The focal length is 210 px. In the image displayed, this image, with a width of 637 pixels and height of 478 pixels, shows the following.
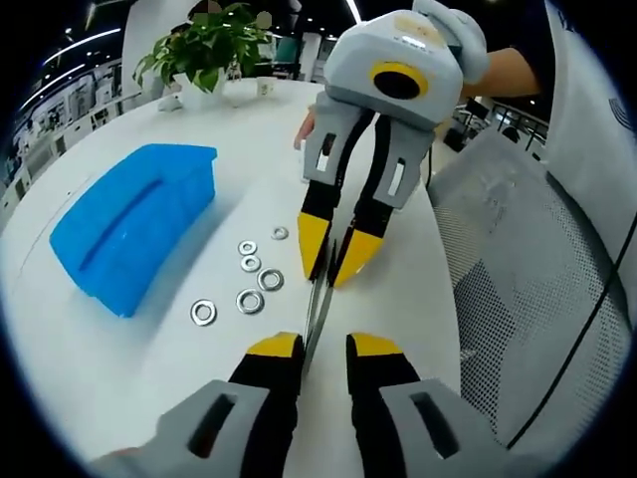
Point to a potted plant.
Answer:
(209, 41)

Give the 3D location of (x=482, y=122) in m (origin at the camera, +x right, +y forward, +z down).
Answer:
(3.574, 3.076, -2.585)

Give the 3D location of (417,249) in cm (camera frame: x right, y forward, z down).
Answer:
(9.9, 20.1, 1.1)

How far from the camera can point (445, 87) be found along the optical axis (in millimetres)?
63

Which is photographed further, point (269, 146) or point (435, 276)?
point (269, 146)

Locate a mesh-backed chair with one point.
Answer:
[518, 300]

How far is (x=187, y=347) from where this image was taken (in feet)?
0.329

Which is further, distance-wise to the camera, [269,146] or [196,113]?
[196,113]

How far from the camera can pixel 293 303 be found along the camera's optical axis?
14.0 centimetres

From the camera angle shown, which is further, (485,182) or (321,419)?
(485,182)

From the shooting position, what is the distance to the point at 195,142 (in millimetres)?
288

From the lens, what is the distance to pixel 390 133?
0.119m

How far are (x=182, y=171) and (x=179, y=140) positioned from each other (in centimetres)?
18.6

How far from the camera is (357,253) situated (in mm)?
140

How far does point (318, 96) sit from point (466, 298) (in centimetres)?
24.1

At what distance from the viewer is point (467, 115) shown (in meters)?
3.164

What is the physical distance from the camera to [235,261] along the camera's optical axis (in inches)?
6.04

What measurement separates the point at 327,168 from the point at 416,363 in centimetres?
15.0

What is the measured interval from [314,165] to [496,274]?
21.6cm
